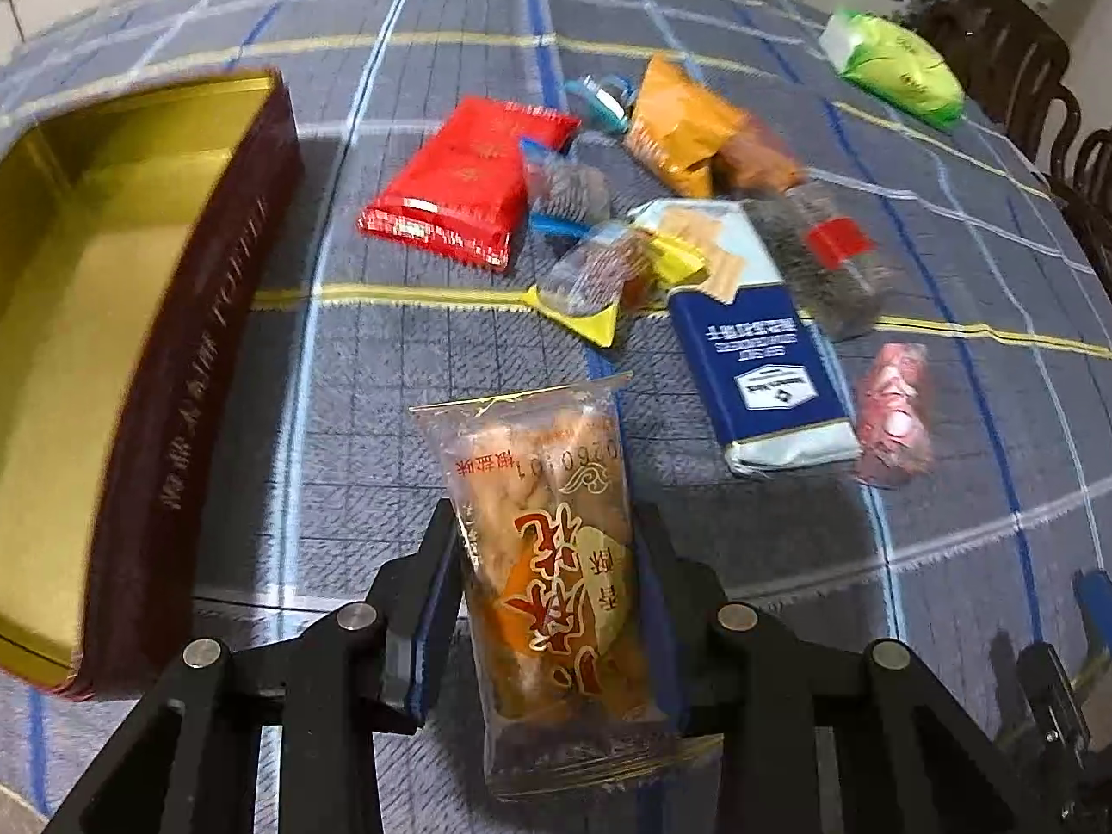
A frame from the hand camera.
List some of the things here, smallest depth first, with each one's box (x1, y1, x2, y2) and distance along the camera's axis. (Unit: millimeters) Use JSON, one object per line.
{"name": "yellow clear snack packet", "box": [411, 374, 673, 798], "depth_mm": 104}
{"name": "pink wrapped candy", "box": [856, 343, 933, 487], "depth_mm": 155}
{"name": "blue and white packet", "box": [634, 199, 861, 477], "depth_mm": 168}
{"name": "yellow clear snack packet", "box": [520, 221, 706, 348], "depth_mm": 176}
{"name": "clear packet with red label", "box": [741, 180, 892, 340], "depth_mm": 189}
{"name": "blue clear snack packet", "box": [520, 139, 611, 228], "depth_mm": 192}
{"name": "red snack bag", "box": [358, 97, 579, 271], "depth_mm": 196}
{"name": "yellow clear snack packet", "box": [624, 54, 749, 199], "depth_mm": 210}
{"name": "green tissue pack", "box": [819, 9, 964, 130], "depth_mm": 330}

